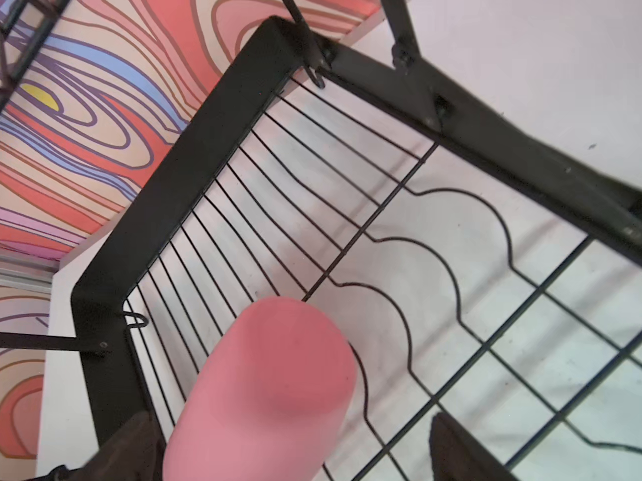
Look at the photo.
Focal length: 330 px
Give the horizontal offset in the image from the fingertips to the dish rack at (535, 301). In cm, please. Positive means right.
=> 12
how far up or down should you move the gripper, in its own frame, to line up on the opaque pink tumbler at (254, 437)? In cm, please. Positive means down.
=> 4
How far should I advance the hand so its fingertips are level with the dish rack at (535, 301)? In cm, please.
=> 7
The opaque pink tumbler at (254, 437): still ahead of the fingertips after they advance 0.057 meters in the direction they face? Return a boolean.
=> false
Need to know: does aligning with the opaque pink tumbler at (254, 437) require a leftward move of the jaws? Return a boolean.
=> true
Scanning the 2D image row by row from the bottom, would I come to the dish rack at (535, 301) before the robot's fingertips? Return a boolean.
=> false
